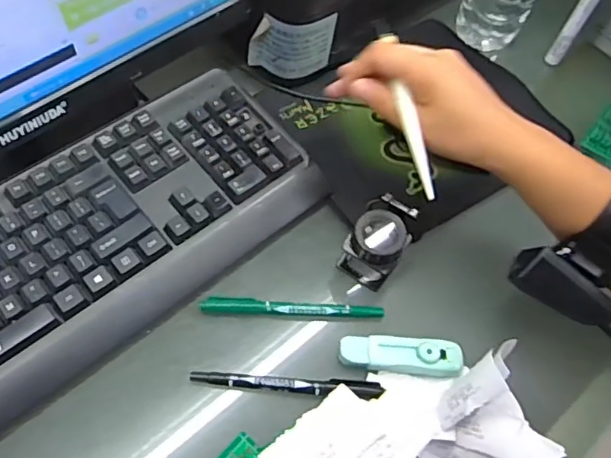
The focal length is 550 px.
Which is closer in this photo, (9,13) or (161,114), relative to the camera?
(9,13)

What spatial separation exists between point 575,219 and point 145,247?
0.990ft

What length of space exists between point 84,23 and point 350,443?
337 mm

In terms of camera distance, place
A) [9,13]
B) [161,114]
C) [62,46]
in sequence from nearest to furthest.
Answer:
[9,13], [62,46], [161,114]

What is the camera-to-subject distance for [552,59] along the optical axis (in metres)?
0.608

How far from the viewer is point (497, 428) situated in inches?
14.63

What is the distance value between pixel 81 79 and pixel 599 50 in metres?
0.529

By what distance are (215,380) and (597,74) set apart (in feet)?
1.710

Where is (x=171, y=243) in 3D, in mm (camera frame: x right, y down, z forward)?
(-104, 11, 418)

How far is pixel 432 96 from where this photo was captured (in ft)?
1.324

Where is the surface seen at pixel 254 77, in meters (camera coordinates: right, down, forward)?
(-0.052, -0.151, 0.552)

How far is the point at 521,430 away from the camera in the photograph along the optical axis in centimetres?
37.0

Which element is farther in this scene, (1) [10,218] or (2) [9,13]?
(1) [10,218]

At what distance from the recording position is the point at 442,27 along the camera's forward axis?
62.2cm

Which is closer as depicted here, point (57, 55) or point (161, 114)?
point (57, 55)

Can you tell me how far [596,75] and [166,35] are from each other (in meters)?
0.458

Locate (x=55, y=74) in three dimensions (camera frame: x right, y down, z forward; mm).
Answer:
(-186, -115, 397)

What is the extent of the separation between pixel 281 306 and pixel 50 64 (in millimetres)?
248

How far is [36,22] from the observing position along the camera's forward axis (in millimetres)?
368

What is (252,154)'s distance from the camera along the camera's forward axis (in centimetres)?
46.4

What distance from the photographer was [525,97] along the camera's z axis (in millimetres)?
581

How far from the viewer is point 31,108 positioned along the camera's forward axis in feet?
1.300

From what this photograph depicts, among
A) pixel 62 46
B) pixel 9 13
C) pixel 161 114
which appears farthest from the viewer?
pixel 161 114
